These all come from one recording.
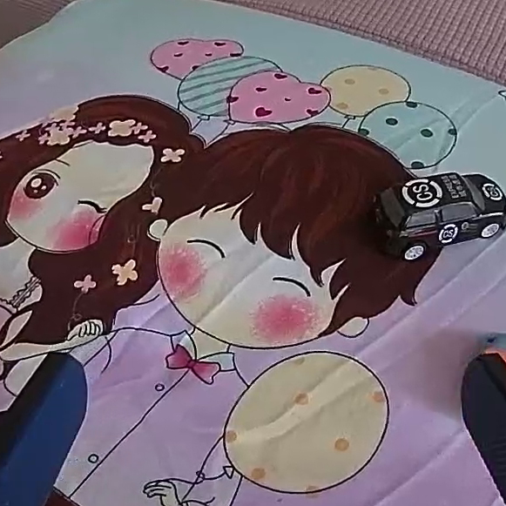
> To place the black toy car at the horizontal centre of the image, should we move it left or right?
left
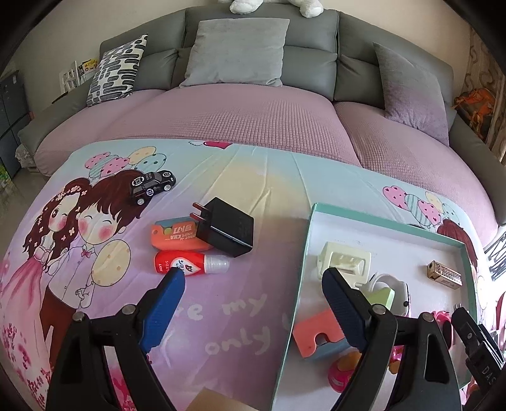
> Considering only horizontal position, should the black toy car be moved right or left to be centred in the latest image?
right
